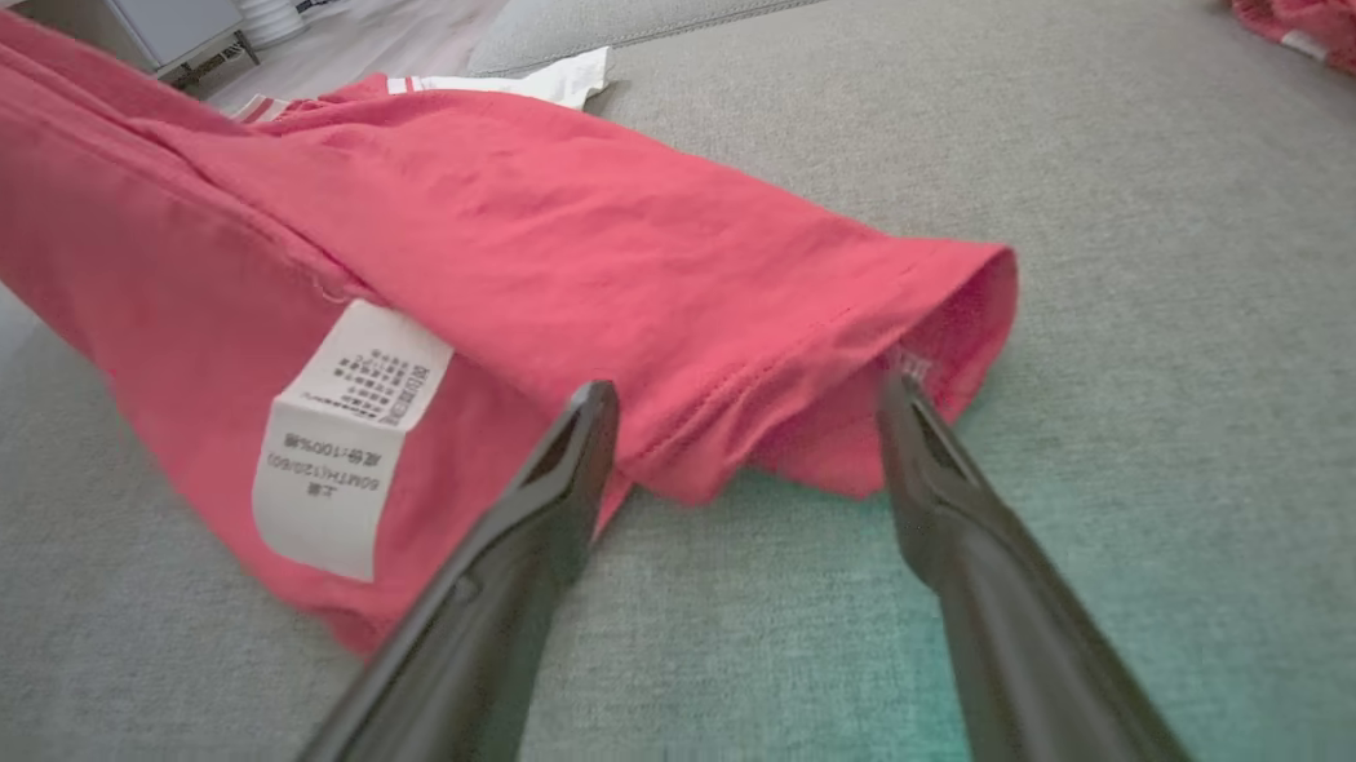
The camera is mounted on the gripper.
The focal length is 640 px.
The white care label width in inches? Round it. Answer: 1 inch
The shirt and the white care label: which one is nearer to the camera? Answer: The white care label
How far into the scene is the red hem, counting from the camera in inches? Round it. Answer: 5 inches
